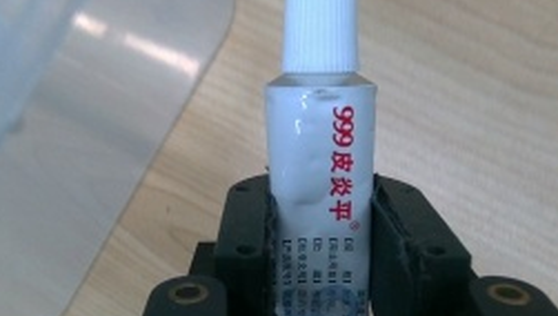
Q1. Quick one: depth of the white ointment tube near (314,194) (inches)?
A1. 3.4 inches, roughly.

Q2. Find the distance between the point at (405,208) and the camera. I need it in inches.
A2. Its depth is about 3.5 inches.

Q3. please estimate depth for the point at (323,305)
I need it in inches.
A3. Depth: 3.5 inches.

Q4. Next, the distance between the point at (276,294) and the white ointment tube near (314,194). I need it in inches.
A4. Somewhere around 0.8 inches.

